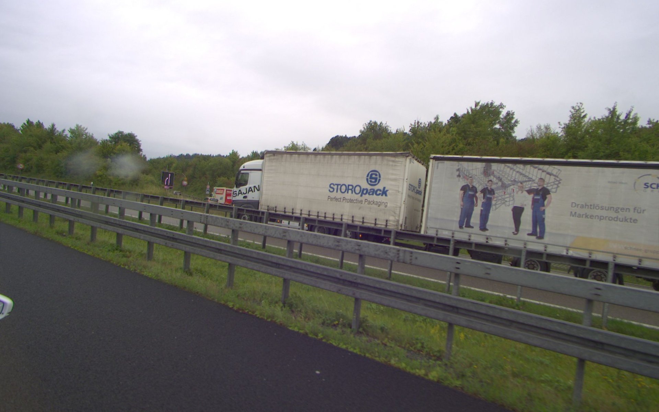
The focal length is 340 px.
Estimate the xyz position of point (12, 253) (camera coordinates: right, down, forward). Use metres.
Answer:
(-6.08, 0.70, 6.47)

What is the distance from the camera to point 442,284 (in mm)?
7804

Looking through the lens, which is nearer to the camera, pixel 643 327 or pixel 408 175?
pixel 643 327

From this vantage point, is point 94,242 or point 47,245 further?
point 94,242

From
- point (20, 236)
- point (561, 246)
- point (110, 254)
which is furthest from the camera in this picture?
point (561, 246)

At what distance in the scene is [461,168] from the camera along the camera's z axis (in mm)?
12692

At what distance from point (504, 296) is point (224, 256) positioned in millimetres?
5783

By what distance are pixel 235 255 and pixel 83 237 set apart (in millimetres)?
6843

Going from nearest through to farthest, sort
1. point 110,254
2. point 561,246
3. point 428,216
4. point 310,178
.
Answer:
1. point 110,254
2. point 561,246
3. point 428,216
4. point 310,178

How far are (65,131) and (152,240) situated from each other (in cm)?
7579

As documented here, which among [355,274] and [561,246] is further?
[561,246]

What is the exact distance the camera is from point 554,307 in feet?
22.3

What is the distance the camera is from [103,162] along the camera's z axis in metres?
46.9

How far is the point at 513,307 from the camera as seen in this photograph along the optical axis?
22.1ft

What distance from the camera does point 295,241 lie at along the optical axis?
5267 millimetres

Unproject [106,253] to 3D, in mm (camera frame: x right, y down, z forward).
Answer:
(-4889, 795, 7391)

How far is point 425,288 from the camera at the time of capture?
7331 mm

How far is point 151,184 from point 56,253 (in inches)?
1494

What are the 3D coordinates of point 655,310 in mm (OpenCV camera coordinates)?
(3004, 846, 3135)

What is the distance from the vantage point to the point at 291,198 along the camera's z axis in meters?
16.7

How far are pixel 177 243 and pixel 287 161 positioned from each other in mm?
10875

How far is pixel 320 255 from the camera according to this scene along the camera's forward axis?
1061cm

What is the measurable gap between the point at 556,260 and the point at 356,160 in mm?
9594
